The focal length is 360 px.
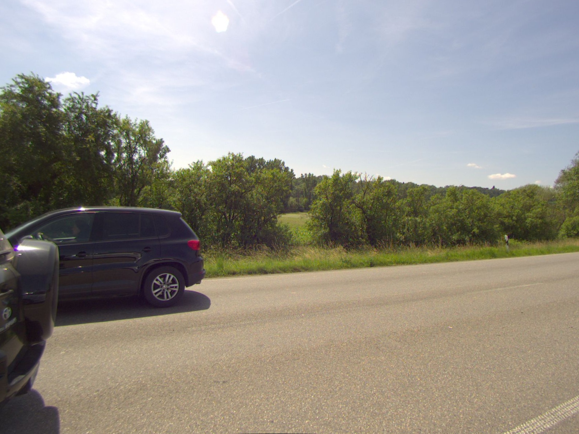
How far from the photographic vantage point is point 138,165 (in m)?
17.4

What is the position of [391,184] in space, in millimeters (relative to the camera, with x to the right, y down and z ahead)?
(6995, -2166, 24783)

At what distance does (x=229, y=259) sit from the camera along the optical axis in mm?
6536

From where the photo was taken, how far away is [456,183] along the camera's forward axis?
31.6m

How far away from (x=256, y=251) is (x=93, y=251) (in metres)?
11.1

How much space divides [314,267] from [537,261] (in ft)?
30.2

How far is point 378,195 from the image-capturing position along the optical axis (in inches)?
916

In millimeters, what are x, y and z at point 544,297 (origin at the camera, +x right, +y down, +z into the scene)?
(5075, 1552, 7267)

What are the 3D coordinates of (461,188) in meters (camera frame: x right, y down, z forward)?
(14.68, -2.29, 30.93)

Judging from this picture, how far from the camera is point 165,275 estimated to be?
5.95 metres

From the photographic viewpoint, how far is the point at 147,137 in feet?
58.6

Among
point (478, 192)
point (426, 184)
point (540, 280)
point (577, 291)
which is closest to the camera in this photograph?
point (577, 291)

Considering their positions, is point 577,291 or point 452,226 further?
point 452,226

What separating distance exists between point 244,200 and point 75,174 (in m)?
8.36

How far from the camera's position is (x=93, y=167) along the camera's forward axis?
1510 centimetres

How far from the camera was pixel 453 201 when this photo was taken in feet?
94.0

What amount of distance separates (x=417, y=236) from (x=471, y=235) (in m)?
4.68

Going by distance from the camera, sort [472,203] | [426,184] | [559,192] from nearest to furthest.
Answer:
[426,184] → [472,203] → [559,192]

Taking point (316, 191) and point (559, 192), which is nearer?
point (316, 191)

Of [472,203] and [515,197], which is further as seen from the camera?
[515,197]

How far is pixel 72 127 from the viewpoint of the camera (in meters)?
15.7

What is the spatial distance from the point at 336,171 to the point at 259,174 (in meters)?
6.34

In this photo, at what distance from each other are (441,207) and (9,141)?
2642cm
